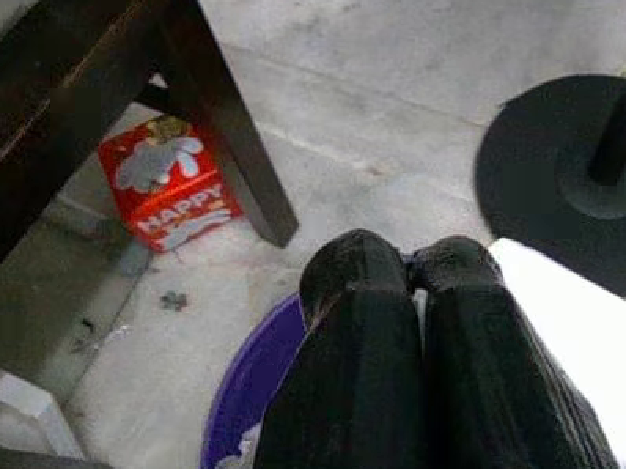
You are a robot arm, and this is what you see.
I want to know how far the spot at pixel (112, 181) is from the camera.
(1) 443mm
(2) 278mm
(3) 174mm
(4) 706mm
4
Depth reading at the spot at pixel (272, 302)?
(1) 747mm
(2) 388mm
1
Could you work out the distance between the spot at pixel (474, 148) and the spot at pixel (30, 49)?
(1) 543mm
(2) 1148mm
1
how far away is the spot at pixel (30, 49) from the camera in this shot
(1) 178mm
(2) 370mm
(3) 86mm
2
please estimate depth for the spot at pixel (29, 359)
(1) 750mm
(2) 435mm
1
how far apart the spot at pixel (272, 302) and the spot at pixel (112, 181)
(1) 1583mm
(2) 222mm
(3) 822mm
(4) 427mm
2
